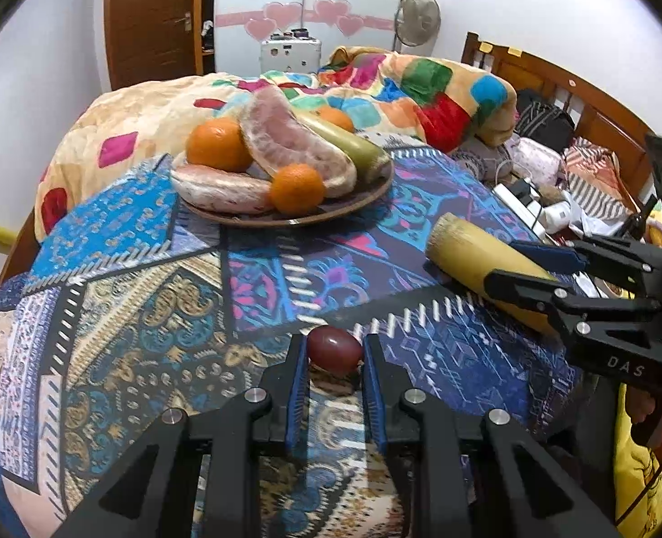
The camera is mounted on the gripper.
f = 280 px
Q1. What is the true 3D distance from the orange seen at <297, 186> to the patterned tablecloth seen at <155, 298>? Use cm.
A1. 11.9 centimetres

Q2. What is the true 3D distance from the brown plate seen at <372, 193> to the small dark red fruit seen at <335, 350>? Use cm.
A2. 13.3 centimetres

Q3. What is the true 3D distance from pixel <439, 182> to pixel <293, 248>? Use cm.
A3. 17.5 centimetres

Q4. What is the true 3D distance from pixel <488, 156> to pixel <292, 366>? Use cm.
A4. 78.2 centimetres

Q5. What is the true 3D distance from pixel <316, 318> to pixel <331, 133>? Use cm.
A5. 14.5 centimetres

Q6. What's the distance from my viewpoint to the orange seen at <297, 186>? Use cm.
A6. 17.5 centimetres

